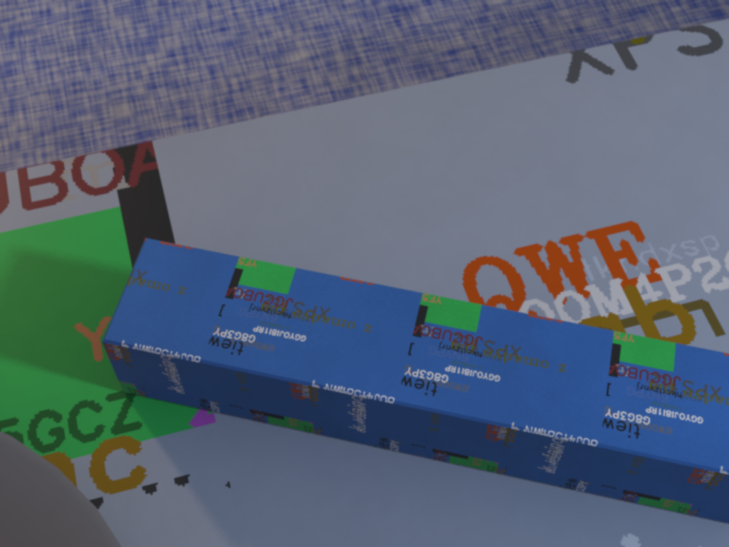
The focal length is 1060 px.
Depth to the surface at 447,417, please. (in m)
around 0.318 m
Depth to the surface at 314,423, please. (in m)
around 0.344 m
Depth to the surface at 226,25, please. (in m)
around 1.400 m
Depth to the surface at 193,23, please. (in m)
around 1.403 m
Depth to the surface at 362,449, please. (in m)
around 0.349 m
